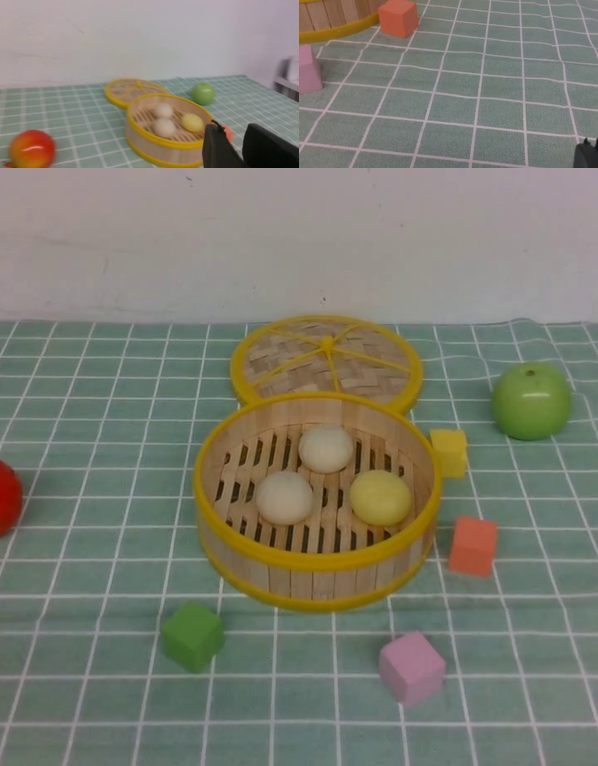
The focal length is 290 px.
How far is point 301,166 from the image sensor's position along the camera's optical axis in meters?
0.255

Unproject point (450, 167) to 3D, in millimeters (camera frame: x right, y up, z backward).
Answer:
(1, -69, -242)

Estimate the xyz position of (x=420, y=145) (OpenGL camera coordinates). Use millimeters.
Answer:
(-24, -54, -262)

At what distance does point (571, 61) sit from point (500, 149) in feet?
0.535

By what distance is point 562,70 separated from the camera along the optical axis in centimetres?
33.2

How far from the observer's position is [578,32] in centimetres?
39.4

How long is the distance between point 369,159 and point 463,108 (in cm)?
9.9

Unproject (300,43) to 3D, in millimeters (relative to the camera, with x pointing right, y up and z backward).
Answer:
(-183, 50, -390)

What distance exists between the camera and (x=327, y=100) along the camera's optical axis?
0.316m

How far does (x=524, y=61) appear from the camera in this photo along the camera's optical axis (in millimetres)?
347

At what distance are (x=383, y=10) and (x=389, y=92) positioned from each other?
0.121 m

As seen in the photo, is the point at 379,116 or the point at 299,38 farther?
the point at 299,38

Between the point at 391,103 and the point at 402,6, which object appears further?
the point at 402,6

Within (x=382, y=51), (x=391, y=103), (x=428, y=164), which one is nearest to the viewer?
(x=428, y=164)

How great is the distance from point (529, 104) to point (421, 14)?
0.777 feet

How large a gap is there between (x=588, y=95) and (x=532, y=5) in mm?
201

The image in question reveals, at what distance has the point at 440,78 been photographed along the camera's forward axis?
0.326 metres

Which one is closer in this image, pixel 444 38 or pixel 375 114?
pixel 375 114

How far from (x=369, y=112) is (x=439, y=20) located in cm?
19.5

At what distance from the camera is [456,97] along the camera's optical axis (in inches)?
12.00

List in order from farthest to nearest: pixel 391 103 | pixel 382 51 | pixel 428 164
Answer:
pixel 382 51 → pixel 391 103 → pixel 428 164

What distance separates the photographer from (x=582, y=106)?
0.942ft

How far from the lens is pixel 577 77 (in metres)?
0.322
